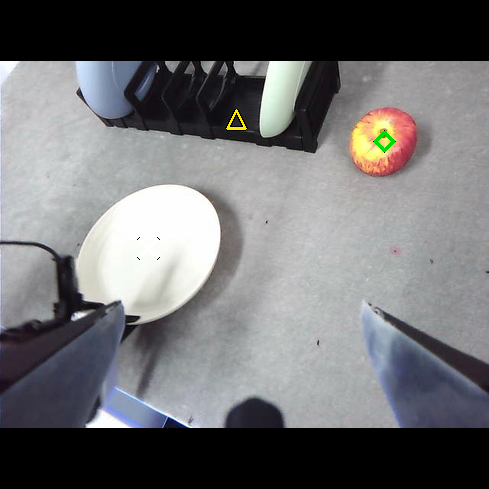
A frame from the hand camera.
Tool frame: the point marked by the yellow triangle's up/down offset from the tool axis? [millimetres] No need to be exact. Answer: up 58 millimetres
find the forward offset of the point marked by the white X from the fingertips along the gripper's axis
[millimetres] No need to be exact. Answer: around 336 millimetres
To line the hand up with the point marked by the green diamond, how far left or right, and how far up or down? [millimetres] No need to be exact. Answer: right 145 millimetres, up 40 millimetres
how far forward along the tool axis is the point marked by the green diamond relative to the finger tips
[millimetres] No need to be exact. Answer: around 272 millimetres
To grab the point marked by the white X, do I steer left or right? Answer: left
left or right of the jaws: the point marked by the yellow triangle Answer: left
